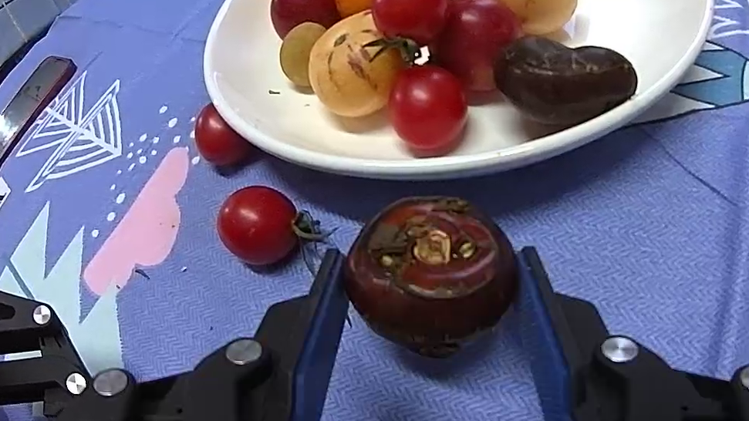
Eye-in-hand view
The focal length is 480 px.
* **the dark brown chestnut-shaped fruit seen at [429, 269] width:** 1.6 in
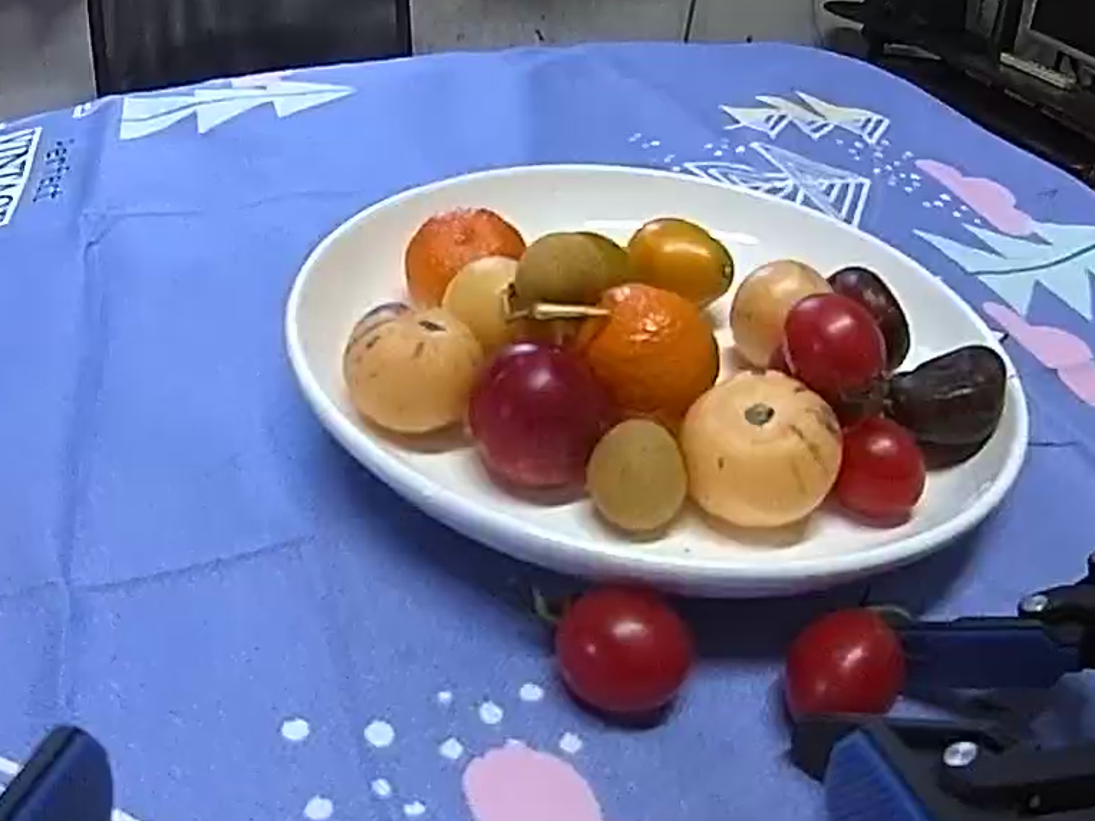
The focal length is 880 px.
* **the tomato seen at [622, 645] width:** 1.3 in
